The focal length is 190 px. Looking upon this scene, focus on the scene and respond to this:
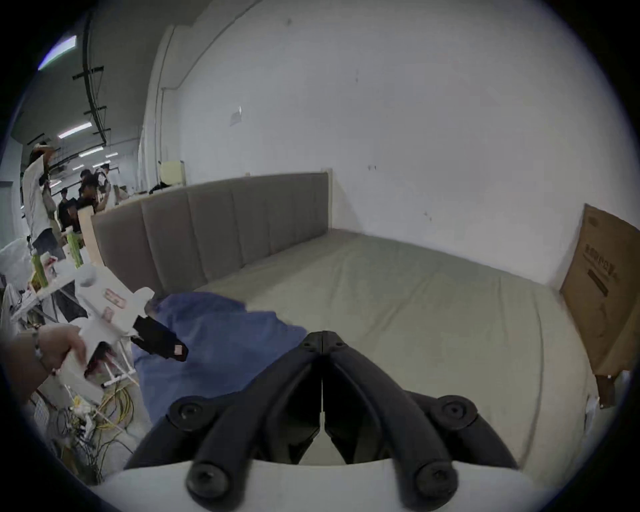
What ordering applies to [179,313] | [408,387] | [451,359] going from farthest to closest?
[179,313] > [451,359] > [408,387]

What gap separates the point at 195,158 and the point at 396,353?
3.374 meters

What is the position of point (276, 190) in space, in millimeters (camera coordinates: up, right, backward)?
(287, -190, -787)

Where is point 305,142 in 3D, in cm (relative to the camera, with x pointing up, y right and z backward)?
(75.7, -9.6, -111.8)

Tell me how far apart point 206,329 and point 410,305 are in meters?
0.566

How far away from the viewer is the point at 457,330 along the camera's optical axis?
393mm

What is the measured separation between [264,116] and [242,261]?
1.267 meters

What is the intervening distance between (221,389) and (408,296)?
55.2 centimetres

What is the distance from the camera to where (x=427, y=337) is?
1.276ft

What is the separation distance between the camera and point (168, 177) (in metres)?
2.527

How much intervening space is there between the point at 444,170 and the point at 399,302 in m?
0.678

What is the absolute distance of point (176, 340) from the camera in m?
0.262

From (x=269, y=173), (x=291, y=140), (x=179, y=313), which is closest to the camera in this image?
(x=179, y=313)

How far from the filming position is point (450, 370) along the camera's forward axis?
29.6 cm

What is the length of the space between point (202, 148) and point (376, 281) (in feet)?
9.315

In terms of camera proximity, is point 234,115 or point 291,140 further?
point 234,115

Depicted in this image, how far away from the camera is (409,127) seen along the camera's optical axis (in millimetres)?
724

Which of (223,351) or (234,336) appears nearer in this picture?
(223,351)

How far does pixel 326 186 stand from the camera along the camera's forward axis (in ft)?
3.515

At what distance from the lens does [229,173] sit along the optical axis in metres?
1.794

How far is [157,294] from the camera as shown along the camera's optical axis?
0.488 m

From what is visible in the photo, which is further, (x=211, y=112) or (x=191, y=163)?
(x=191, y=163)

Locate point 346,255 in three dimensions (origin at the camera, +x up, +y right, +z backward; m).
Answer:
(0.005, 0.116, -0.829)
